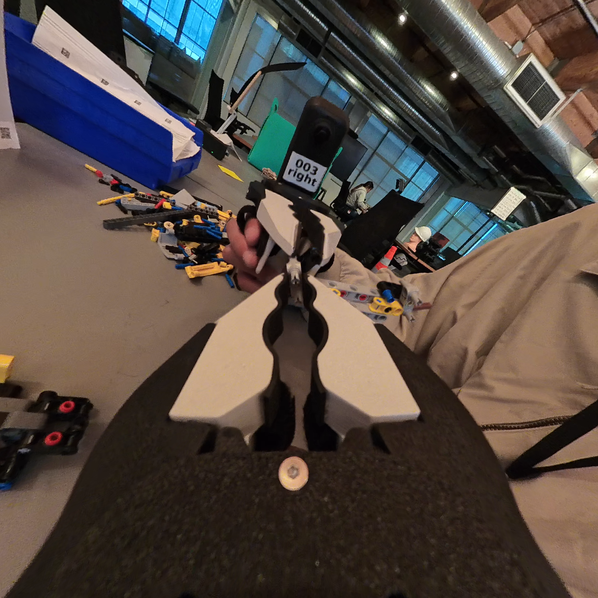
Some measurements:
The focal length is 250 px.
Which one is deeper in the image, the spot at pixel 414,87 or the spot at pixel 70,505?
The spot at pixel 414,87
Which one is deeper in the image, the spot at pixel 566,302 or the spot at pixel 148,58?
The spot at pixel 148,58
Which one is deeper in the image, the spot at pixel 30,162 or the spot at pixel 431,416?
The spot at pixel 30,162
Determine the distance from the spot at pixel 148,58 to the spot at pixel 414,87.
166in
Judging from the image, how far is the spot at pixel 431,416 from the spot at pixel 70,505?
3in
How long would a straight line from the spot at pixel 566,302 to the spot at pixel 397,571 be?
14in
